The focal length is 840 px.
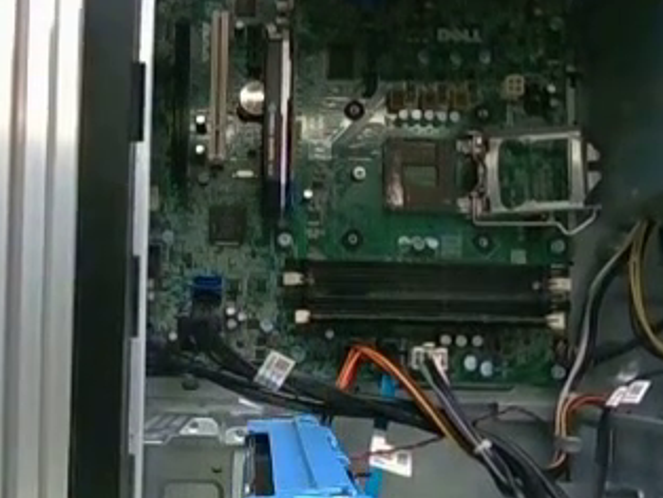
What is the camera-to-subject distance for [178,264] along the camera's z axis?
1.533ft

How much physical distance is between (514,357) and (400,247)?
8.9cm

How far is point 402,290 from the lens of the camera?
1.547ft

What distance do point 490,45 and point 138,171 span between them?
10.24 inches

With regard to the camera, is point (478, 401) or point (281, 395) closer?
point (281, 395)

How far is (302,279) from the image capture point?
1.507 ft

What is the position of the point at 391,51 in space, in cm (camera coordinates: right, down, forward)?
(3.4, -11.4, 49.5)

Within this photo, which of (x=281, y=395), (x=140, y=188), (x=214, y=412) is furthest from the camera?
(x=214, y=412)

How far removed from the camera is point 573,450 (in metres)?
0.448

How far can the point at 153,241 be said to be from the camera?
0.466m

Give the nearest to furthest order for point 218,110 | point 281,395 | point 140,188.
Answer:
point 140,188 < point 281,395 < point 218,110

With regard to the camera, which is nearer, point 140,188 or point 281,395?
point 140,188

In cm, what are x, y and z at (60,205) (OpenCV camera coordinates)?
(-16.1, -2.6, 48.6)

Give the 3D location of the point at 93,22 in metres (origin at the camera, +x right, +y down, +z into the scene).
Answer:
(-0.092, -0.088, 0.322)

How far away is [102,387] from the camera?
1.003 feet

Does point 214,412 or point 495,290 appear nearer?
point 214,412

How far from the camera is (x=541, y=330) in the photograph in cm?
48.3

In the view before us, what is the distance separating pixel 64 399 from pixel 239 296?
0.393 feet

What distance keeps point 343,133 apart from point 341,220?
0.164ft

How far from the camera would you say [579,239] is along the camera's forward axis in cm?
50.2

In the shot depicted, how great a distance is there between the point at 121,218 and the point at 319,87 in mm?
206

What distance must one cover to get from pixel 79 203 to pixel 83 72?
51 millimetres

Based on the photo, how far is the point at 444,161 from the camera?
48.8 centimetres
